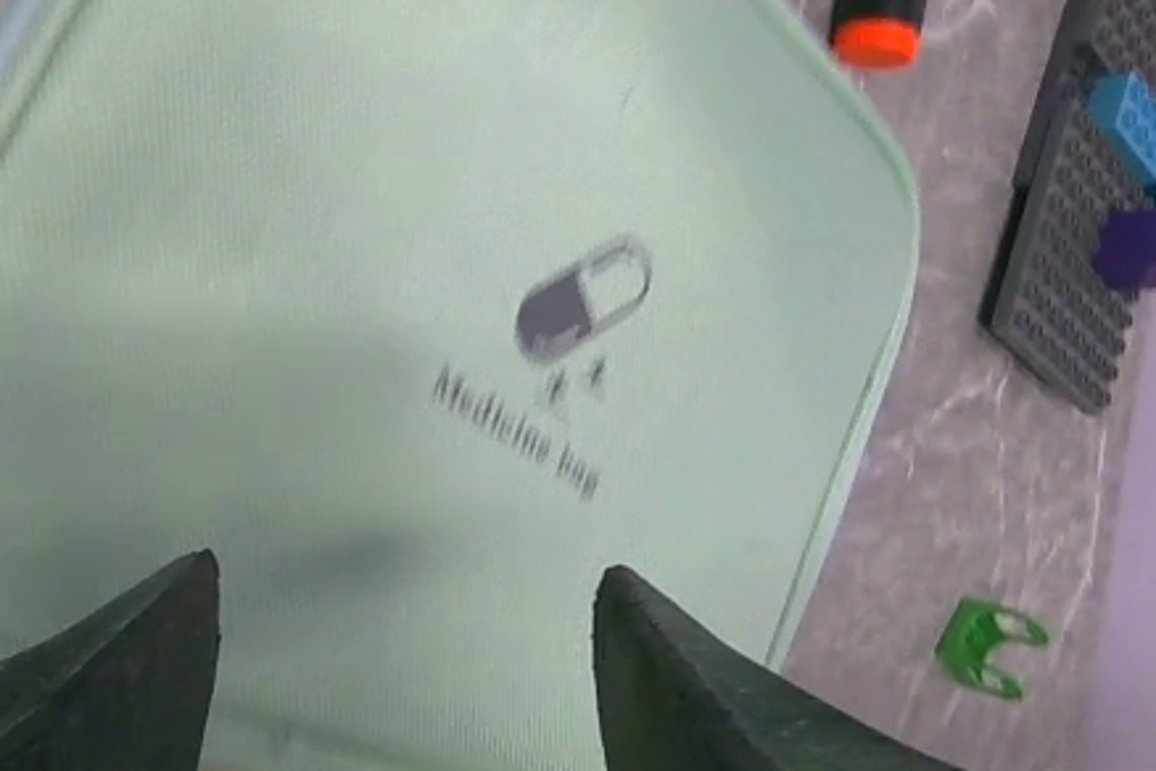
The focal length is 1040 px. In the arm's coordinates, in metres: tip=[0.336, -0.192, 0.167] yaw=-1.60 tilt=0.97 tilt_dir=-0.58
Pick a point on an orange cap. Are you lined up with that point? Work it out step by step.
Orange cap: pixel (880, 40)
Going straight down, the gripper lands at: (207, 517)
Error right in the picture ~ 0.310 m
Error up in the picture ~ 0.160 m
Picture right, in the arm's axes = (cos(yaw), sin(yaw)) = (cos(-1.60), sin(-1.60)) = (-0.029, -1.000)
Picture up, in the arm's axes = (-sin(yaw), cos(yaw)) = (1.000, -0.029)
Move = error right * picture right + error up * picture up = 0.310 * (-0.029, -1.000) + 0.160 * (1.000, -0.029) = (0.151, -0.315) m
Goal = tip + move = (0.336, -0.192) + (0.151, -0.315) = (0.487, -0.507) m
Distance to move = sqrt(0.151**2 + (-0.315)**2) = 0.349 m
Lined up (within 0.02 m)? 0.349 >= 0.02, so no
